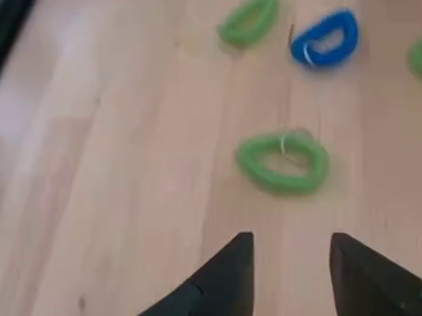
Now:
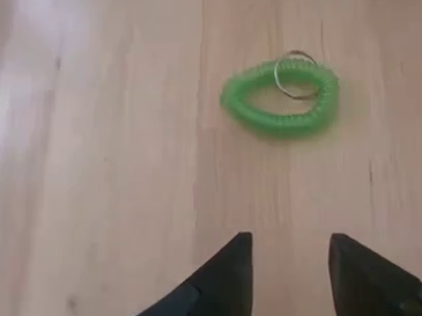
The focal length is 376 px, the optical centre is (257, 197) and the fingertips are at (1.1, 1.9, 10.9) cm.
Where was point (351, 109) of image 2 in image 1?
[336, 179]
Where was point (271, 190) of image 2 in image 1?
[267, 233]
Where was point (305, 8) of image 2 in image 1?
[309, 96]
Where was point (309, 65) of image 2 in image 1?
[308, 140]
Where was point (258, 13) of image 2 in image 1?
[273, 92]
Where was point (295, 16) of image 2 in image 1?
[301, 101]
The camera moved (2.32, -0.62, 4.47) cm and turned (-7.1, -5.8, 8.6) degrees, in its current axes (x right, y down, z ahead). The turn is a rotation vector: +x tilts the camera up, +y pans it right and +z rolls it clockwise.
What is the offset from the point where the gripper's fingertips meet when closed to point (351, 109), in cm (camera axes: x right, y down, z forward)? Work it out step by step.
In image 1: (336, 179)
Lens distortion: small
With the camera's turn undone = (336, 179) rotated by (7.1, 5.8, -8.6) degrees = (371, 116)
Shift in x = 371 − 351 = 20 px
Pixels from centre = 371 − 257 = 114 px
Depth = (focal length × move right − pixels from centre × move ahead) ÷ shift = (376 × 2.32 − 114 × 4.47) ÷ 20 = (872.32 − 509.58) ÷ 20 = 362.74 ÷ 20 = 18.1 cm
Right of the camera = (x − centre x) × depth ÷ focal length = (351 − 257) × 18.1 ÷ 376 = 4.5 cm
Down from the camera = (y − centre y) × depth ÷ focal length = (109 − 197) × 18.1 ÷ 376 = -4.2 cm
From the fingertips = (right, down, depth) − fingertips = (4.5, -4.2, 18.1) − (1.1, 1.9, 10.9) = (3.4, -6.1, 7.2) cm
Would the fingertips close on that exact spot? no
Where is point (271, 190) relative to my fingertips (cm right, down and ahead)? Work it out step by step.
In image 1: (267, 233)
Lens distortion: small
With the camera's turn undone = (267, 233) rotated by (7.1, 5.8, -8.6) degrees = (307, 182)
Shift in x = 307 − 271 = 36 px
Pixels from centre = 307 − 257 = 50 px
Depth = (focal length × move right − pixels from centre × move ahead) ÷ shift = (376 × 2.32 − 50 × 4.47) ÷ 36 = (872.32 − 223.5) ÷ 36 = 648.82 ÷ 36 = 18.0 cm
Right of the camera = (x − centre x) × depth ÷ focal length = (271 − 257) × 18.0 ÷ 376 = 0.7 cm
Down from the camera = (y − centre y) × depth ÷ focal length = (190 − 197) × 18.0 ÷ 376 = -0.3 cm
From the fingertips = (right, down, depth) − fingertips = (0.7, -0.3, 18.0) − (1.1, 1.9, 10.9) = (-0.4, -2.2, 7.1) cm
Would the fingertips close on that exact spot? no
